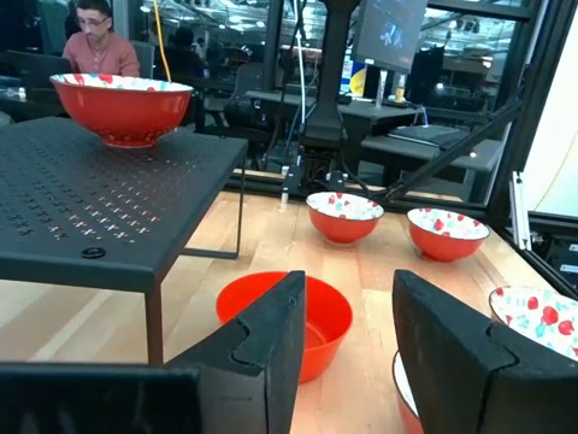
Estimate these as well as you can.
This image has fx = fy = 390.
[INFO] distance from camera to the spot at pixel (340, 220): 54.8 centimetres.
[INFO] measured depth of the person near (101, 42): 219.4 centimetres.
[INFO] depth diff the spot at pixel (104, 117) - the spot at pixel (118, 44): -189.6 centimetres.
